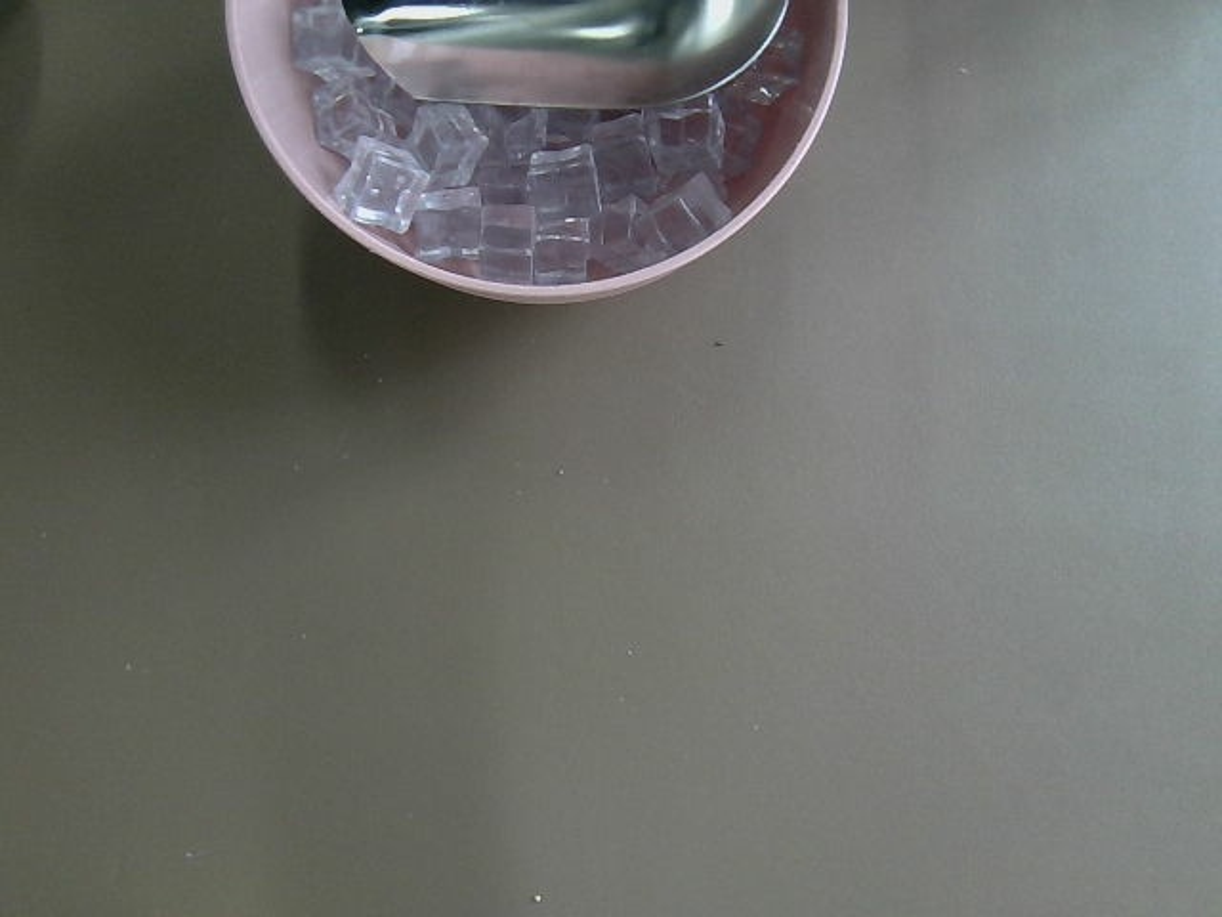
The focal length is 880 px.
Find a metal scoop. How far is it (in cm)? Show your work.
Position in the image: (493, 52)
Edge pixels: (371, 54), (758, 54)
Span in the image = 758 - 371 = 387 px
True span ≈ 12.9 cm
Distance from the camera = focal length × true span / span in the image = 880 × 12.9 / 387 = 29.3 cm
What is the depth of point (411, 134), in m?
0.311
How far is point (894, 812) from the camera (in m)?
0.354
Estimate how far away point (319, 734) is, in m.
0.350
